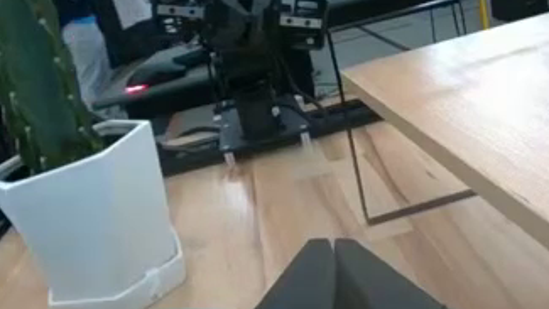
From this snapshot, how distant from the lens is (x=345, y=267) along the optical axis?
9.1 cm

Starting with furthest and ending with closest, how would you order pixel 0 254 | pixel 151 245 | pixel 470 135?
pixel 0 254, pixel 151 245, pixel 470 135

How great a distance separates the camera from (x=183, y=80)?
1.11 m

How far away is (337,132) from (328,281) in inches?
27.63

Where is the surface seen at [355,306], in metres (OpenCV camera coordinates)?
(0.013, 0.024, 0.085)

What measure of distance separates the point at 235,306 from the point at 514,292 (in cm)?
21.0

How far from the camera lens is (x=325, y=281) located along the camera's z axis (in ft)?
0.28

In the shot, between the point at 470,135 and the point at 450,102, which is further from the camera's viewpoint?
the point at 450,102

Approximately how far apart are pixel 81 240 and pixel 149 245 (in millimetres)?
58

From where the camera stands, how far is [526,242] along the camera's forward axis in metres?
0.42

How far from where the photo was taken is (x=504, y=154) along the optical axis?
230mm

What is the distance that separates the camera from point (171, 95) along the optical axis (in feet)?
3.61

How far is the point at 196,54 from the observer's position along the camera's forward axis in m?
1.17

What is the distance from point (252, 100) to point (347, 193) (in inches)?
9.25

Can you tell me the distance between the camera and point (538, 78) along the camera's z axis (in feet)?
1.05

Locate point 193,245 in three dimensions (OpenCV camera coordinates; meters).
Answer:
(-0.082, 0.093, 0.560)

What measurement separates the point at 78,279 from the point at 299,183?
0.909 feet

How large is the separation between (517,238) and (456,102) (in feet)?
0.55

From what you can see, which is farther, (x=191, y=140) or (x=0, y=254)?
(x=191, y=140)

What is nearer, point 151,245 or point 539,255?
point 539,255

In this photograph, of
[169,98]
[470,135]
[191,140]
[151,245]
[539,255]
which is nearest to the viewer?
[470,135]

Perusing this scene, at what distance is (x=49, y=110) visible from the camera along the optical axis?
432 mm

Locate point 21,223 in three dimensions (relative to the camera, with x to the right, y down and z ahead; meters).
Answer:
(-0.197, 0.054, 0.428)
